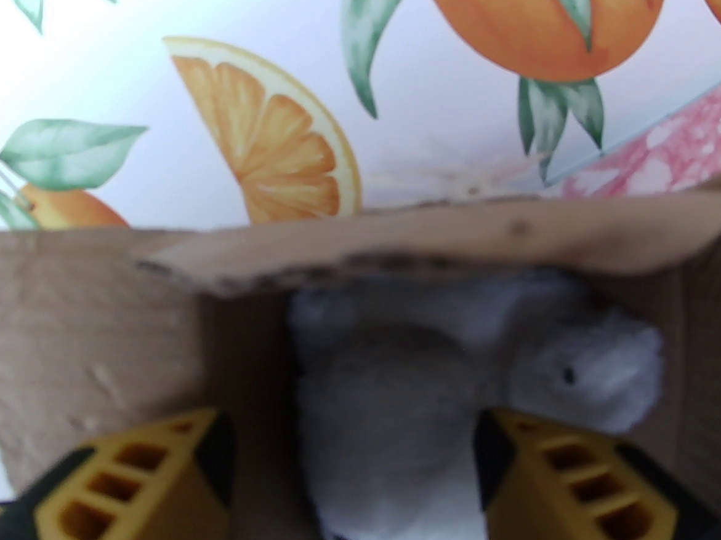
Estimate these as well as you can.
Query: left or right of the jaws: the cardboard box seen at [96, 345]
Result: For the cardboard box seen at [96, 345], it's left.
Query: Along the gripper frame's vertical axis, how far is the cardboard box seen at [96, 345] from where the gripper points, in inches? No need to be exact.
Result: Go 1 in up.
